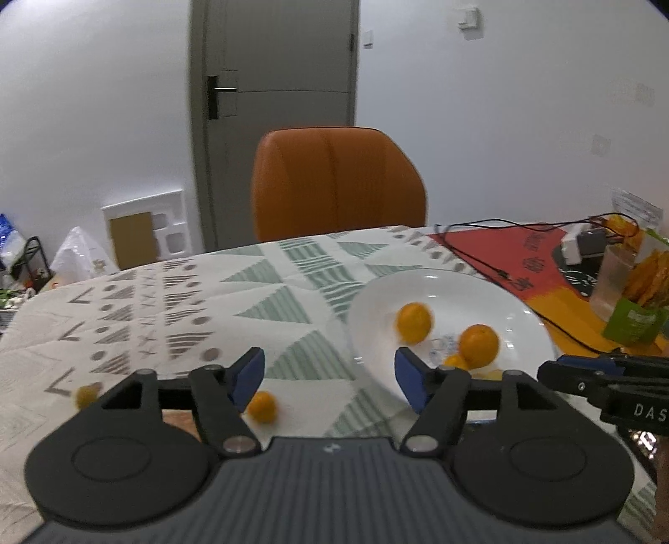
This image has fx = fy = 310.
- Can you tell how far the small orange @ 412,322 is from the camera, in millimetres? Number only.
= 279
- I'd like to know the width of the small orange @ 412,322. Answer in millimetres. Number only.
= 36
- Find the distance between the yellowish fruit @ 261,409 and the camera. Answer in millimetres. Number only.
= 212
